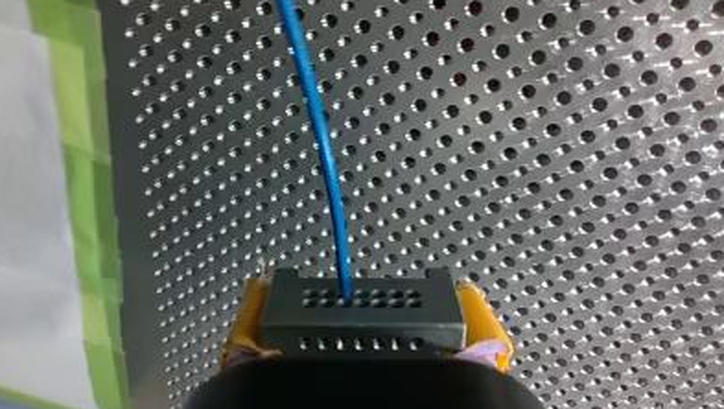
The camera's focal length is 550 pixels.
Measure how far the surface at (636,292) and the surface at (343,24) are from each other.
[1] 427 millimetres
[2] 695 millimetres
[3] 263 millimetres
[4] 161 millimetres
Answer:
3
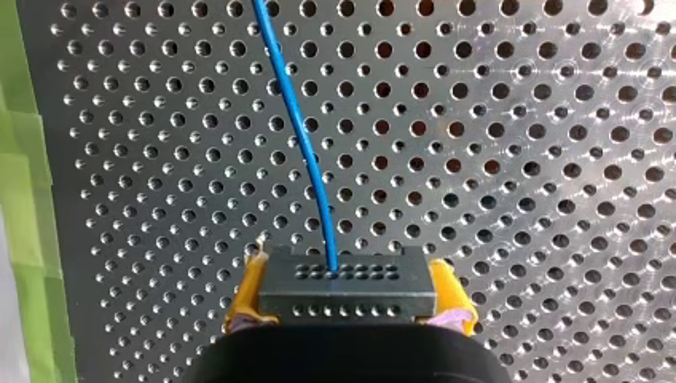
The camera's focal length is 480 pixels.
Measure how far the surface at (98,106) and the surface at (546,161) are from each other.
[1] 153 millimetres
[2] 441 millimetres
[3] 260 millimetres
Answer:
3
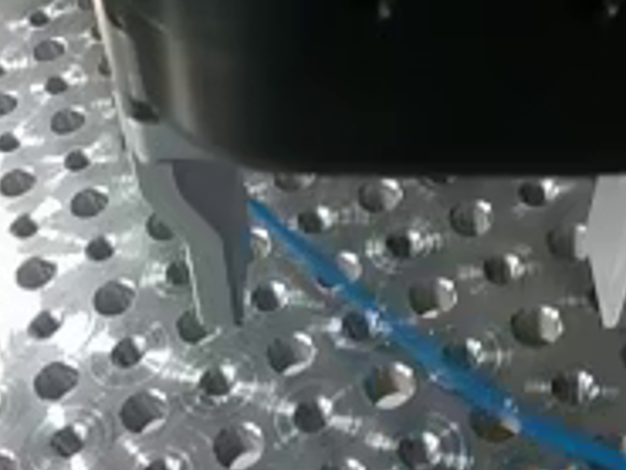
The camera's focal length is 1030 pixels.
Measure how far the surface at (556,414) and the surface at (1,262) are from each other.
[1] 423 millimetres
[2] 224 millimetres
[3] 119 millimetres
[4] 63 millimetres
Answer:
3
